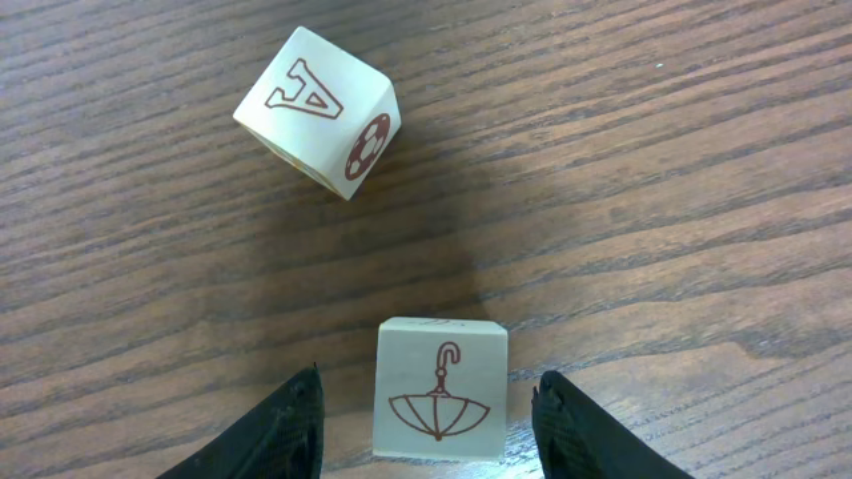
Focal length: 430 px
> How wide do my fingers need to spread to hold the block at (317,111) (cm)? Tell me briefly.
I'd say 3.9 cm.
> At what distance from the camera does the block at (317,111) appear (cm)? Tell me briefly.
10.8 cm.
